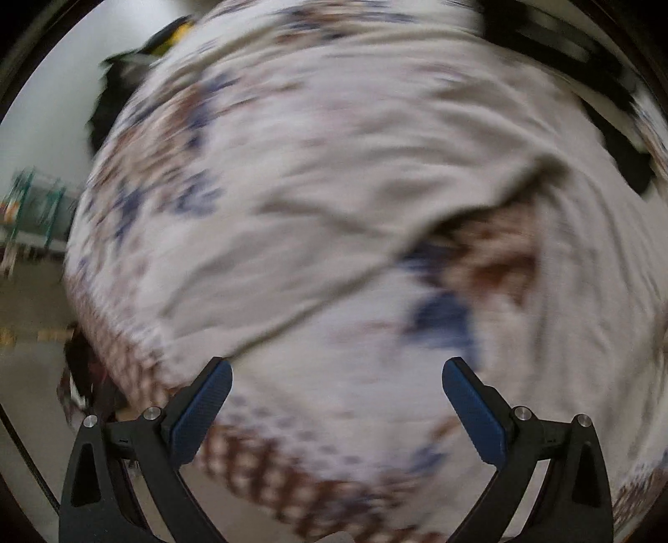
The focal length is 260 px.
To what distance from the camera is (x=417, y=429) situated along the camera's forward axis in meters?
0.163

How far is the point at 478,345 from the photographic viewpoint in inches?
6.43

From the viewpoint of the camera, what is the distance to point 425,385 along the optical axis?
169 millimetres

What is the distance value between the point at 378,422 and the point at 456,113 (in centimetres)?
28.7

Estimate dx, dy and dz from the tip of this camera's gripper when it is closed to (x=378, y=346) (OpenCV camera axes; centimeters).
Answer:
(3.2, 1.4, 5.3)

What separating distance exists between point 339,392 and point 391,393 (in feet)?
0.131

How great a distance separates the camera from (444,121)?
19.3 centimetres

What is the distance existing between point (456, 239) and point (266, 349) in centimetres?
18.0

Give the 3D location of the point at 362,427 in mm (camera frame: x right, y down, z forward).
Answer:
(21, 113, 174)

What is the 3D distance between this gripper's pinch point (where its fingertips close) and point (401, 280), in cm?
8.5

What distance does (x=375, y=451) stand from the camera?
168 millimetres

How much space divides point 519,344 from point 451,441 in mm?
91

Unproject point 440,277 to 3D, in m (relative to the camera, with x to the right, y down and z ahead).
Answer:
(0.080, -0.003, 0.182)

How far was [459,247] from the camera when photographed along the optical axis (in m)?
0.182

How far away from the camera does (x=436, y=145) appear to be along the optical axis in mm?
194

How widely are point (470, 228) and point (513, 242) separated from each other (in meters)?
0.040

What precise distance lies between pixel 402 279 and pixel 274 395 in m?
0.141

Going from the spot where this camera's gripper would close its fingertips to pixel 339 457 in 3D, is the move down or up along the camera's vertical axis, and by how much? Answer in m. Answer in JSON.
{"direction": "down", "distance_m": 0.110}

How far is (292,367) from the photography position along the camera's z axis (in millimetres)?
197

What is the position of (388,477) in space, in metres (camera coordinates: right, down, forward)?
(0.044, 0.161, 0.160)

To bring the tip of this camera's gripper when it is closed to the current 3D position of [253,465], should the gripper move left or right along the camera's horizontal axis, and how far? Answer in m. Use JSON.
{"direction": "left", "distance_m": 0.079}

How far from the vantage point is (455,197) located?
0.598 feet
